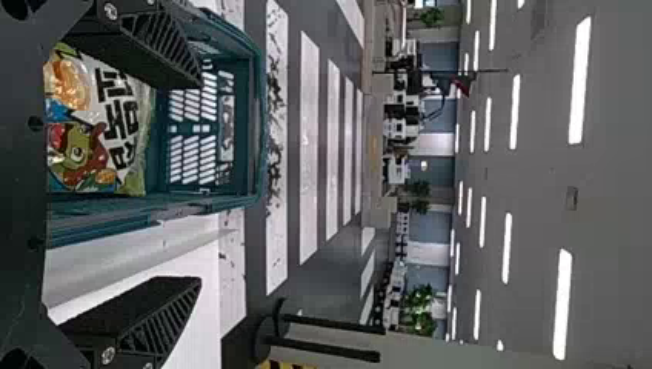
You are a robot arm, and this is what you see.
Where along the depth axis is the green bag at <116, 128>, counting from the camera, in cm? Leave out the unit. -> 35.3
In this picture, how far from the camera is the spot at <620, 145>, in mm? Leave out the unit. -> 2743
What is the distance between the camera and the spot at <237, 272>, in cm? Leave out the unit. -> 215.6
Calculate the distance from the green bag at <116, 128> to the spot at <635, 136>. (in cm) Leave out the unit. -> 344.2
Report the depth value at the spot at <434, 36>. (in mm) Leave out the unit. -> 13366
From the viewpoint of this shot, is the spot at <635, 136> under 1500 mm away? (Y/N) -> N
